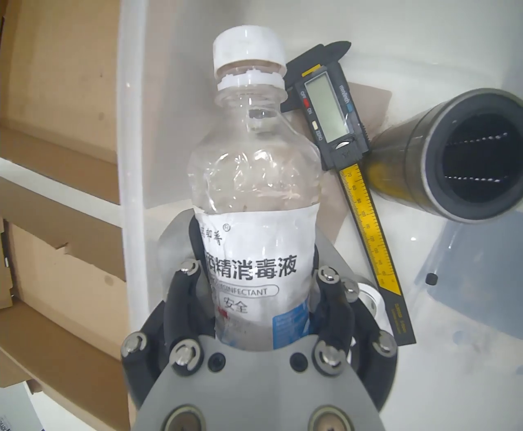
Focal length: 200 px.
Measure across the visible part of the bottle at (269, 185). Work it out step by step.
True span ≈ 6.2 cm
Endpoints: (192, 197), (319, 178)
Span in pixels = √((319 - 192)² + (197 - 178)²) = 128 px
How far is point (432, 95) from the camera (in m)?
0.119
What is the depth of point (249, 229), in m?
0.084
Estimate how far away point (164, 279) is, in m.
0.092
